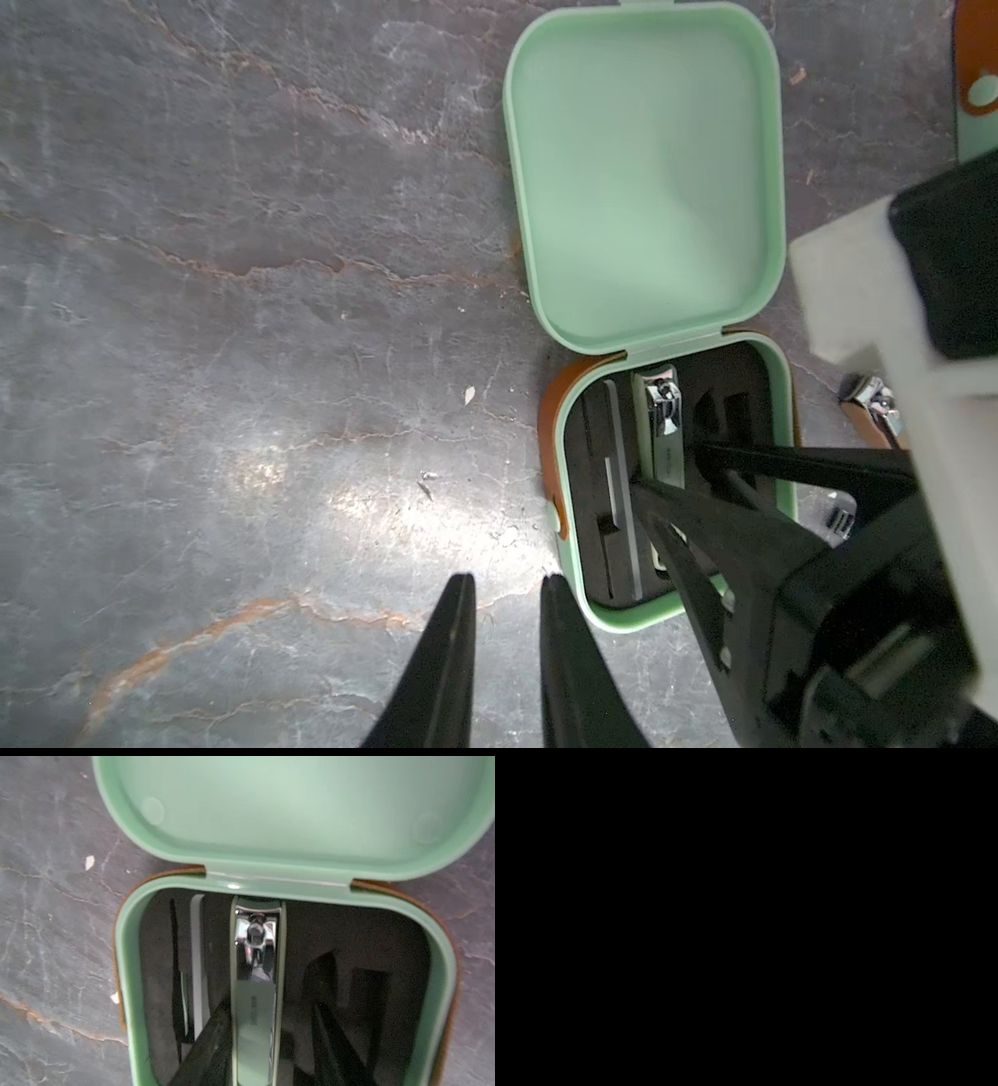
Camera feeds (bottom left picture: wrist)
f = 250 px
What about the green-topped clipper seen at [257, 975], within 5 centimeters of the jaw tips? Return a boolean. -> true
